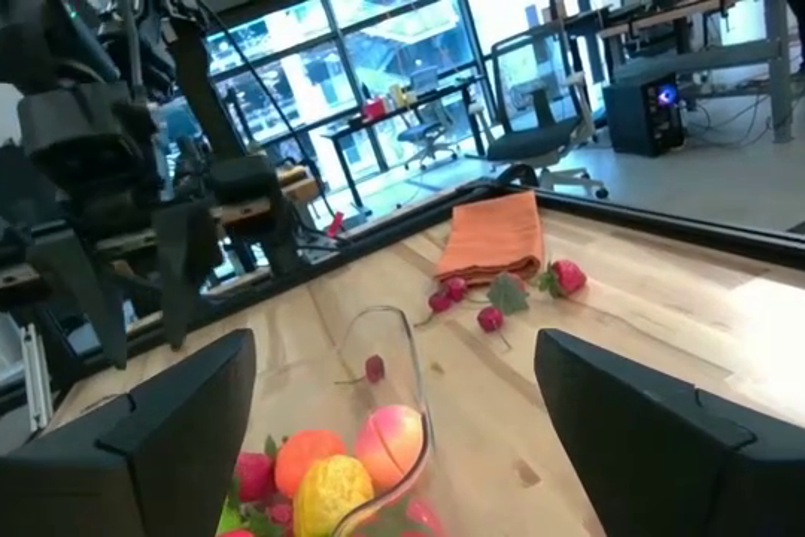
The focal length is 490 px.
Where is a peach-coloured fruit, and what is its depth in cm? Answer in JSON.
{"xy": [389, 433], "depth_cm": 30.3}
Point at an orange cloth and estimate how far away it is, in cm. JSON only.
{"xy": [495, 240], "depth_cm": 61.8}
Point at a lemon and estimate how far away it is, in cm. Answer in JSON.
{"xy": [337, 491], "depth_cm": 27.1}
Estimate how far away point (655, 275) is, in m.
0.440
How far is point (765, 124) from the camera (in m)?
3.110
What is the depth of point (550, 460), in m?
0.298
